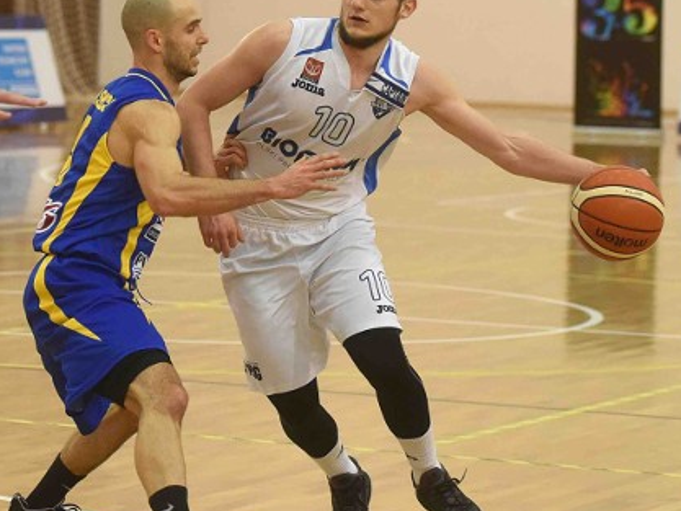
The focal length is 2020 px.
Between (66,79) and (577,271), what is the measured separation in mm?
19934

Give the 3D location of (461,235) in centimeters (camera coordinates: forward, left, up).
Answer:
(1536, -92, 15)

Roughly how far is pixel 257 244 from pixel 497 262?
24.9 feet

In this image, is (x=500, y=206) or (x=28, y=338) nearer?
(x=28, y=338)

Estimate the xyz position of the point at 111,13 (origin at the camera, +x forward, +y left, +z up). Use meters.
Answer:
(33.80, 3.83, 4.05)

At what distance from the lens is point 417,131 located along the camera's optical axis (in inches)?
1059

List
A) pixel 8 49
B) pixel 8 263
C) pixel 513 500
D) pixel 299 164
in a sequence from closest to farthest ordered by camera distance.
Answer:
pixel 299 164, pixel 513 500, pixel 8 263, pixel 8 49

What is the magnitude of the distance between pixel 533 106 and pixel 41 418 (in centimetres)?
2288

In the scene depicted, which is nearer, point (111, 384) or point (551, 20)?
point (111, 384)

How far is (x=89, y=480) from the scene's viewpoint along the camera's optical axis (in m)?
7.24

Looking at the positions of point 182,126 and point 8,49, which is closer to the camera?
point 182,126

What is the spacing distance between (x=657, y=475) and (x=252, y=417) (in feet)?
6.11

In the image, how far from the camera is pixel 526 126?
2684 cm

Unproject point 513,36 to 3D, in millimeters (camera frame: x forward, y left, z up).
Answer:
(30867, -2644, 3342)

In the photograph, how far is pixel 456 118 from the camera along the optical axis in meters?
6.60

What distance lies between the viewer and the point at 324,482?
7310 mm

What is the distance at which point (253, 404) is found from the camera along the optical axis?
881cm

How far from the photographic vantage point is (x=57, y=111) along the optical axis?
81.6ft

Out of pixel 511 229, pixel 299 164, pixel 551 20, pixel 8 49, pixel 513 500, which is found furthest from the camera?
pixel 551 20

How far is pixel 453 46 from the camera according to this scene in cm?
3138

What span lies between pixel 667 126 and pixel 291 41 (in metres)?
21.5

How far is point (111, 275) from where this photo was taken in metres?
5.89

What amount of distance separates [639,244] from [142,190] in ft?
6.52
